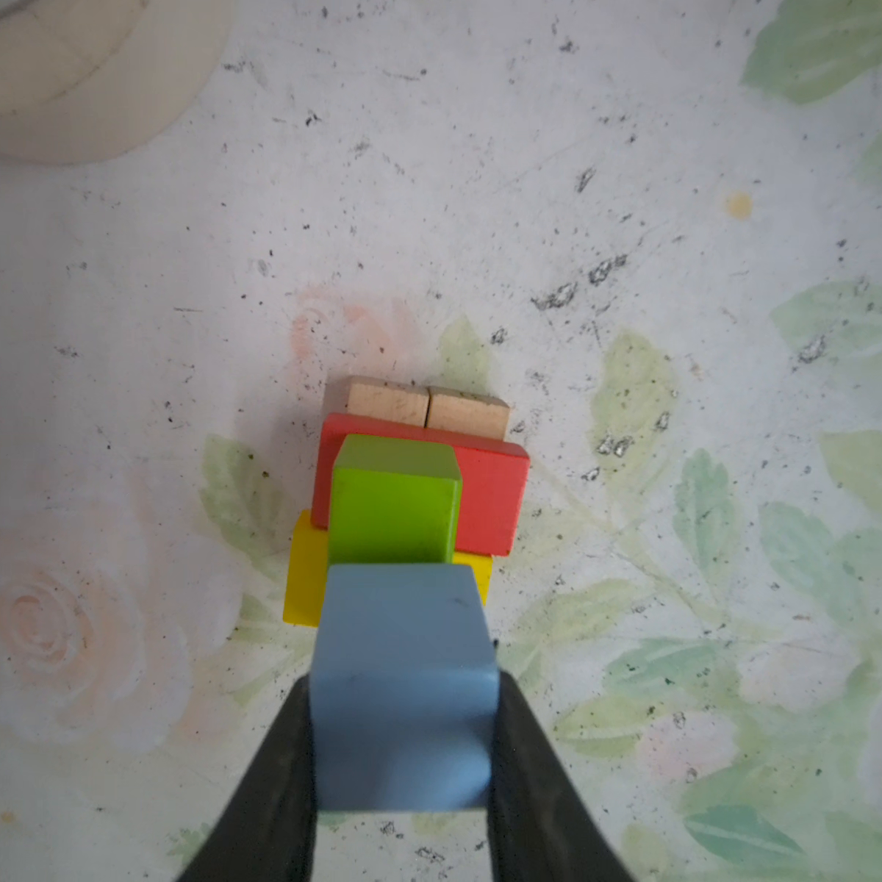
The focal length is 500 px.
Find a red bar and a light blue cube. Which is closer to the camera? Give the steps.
Red bar: at (493, 464), depth ~ 14.1 cm
Light blue cube: at (405, 678), depth ~ 7.8 cm
Depths: 7.8 < 14.1
Closer to the camera: light blue cube
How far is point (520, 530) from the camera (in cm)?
17.7
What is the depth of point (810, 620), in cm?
18.4
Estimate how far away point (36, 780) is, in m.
0.201
